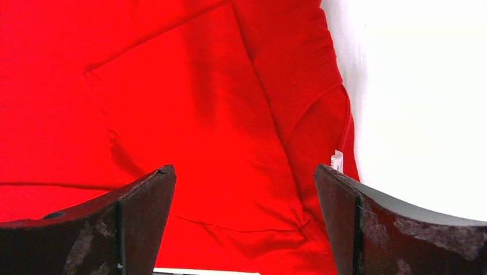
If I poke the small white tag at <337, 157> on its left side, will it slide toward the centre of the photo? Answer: No.
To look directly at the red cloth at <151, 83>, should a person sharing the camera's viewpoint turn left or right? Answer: Left.
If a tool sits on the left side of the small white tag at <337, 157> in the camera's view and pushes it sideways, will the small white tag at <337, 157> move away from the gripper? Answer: Yes.
